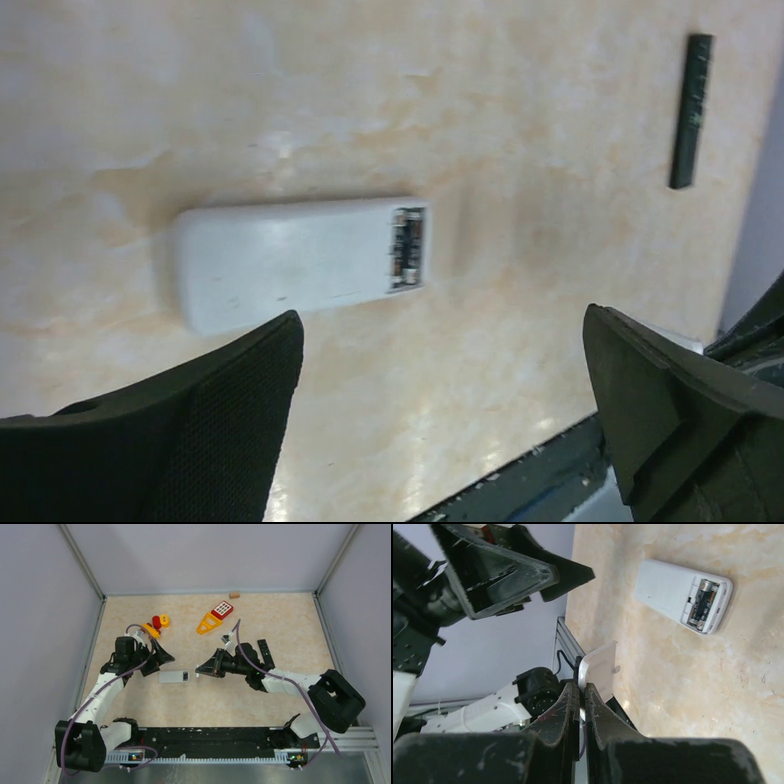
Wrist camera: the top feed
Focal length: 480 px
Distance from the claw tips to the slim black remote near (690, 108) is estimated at 17.3 inches.
